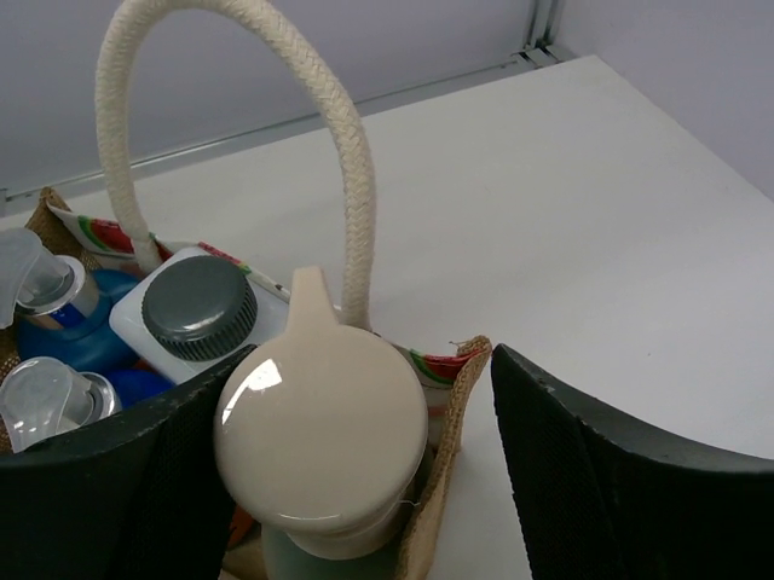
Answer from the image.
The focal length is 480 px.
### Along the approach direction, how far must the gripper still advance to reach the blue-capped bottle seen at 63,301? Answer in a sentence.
The blue-capped bottle seen at 63,301 is 3 cm ahead.

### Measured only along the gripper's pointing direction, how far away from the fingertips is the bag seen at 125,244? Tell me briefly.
Something like 8 cm.

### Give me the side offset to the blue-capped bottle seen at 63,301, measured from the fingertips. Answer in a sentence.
I'd say 12 cm left.

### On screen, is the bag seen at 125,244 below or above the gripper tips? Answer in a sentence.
The bag seen at 125,244 appears above the gripper tips in the camera image.

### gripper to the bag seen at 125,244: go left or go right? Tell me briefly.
Left, no doubt.

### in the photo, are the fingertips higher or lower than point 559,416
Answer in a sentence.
In the photo, the fingertips appear higher than point 559,416.

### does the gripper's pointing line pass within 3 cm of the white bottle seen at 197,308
Nope.

